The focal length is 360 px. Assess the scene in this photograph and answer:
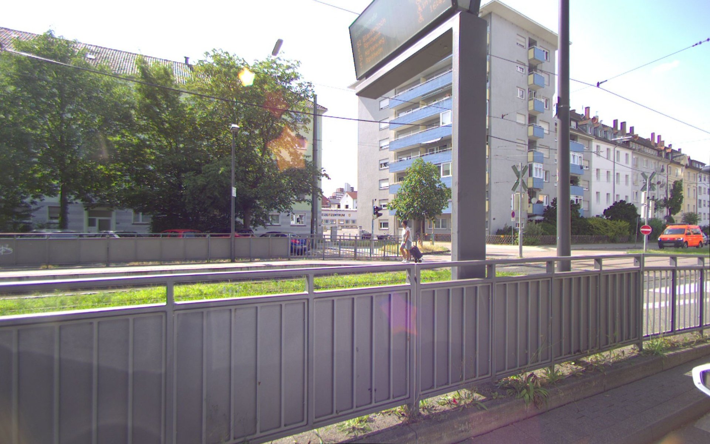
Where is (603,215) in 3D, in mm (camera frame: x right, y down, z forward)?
(32088, -1173, 47587)

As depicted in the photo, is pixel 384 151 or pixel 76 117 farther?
pixel 384 151

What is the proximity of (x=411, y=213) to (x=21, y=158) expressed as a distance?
858 inches

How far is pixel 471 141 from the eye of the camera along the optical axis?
2.86 m

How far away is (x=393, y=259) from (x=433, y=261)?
11538mm

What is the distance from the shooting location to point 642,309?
228 inches

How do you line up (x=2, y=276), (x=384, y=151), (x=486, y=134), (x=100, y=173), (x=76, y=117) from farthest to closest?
(x=384, y=151) > (x=76, y=117) > (x=100, y=173) > (x=2, y=276) > (x=486, y=134)

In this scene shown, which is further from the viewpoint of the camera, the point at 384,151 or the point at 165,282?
the point at 384,151

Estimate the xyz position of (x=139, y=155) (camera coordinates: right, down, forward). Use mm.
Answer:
(-11926, -3647, 19929)

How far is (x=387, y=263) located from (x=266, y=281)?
4959 millimetres

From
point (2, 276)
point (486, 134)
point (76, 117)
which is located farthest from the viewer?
point (76, 117)

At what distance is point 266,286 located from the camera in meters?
8.85

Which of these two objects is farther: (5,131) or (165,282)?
(5,131)

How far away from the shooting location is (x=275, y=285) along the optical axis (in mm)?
9016

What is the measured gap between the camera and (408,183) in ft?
86.3

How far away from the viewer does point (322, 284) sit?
30.1ft

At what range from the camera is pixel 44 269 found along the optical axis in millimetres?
8923

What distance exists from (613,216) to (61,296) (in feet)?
176

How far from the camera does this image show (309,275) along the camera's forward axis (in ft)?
35.0

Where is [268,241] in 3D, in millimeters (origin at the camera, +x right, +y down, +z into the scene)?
(-3293, 578, 13446)

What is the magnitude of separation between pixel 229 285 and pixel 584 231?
149 feet

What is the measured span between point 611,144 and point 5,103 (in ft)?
220

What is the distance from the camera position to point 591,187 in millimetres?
51447
